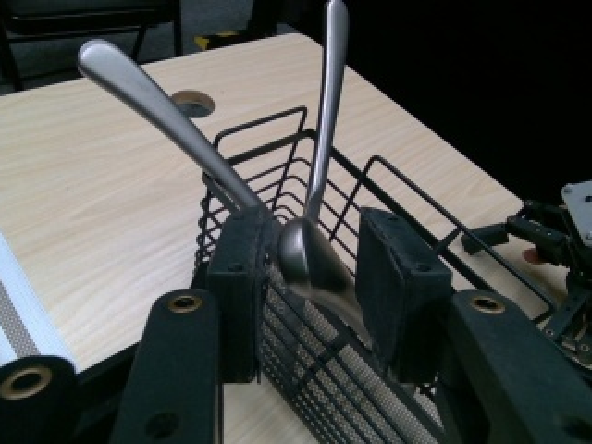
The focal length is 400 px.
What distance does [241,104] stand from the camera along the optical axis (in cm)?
45.1

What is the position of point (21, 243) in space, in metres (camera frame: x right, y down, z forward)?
(-0.203, 0.016, 0.285)

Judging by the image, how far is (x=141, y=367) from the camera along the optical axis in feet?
0.181

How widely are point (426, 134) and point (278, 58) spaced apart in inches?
8.54

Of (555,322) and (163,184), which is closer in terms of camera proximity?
(555,322)

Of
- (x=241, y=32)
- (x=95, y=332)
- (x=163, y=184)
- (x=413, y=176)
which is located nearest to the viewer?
(x=95, y=332)

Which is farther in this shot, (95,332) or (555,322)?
(555,322)

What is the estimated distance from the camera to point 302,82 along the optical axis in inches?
20.07

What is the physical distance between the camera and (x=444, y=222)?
41.4cm

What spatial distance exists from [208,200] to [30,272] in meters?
0.157

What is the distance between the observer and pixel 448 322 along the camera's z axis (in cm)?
7.3

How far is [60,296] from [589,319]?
1.270ft

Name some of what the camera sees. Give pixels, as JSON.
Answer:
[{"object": "black wire cutlery basket", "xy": [322, 389]}]

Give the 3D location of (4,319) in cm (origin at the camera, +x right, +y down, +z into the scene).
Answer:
(-19.0, 6.3, 25.0)

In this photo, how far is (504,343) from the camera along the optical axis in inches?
2.45

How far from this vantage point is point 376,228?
0.095 meters

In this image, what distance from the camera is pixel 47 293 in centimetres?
26.8

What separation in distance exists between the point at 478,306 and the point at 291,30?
178.1cm
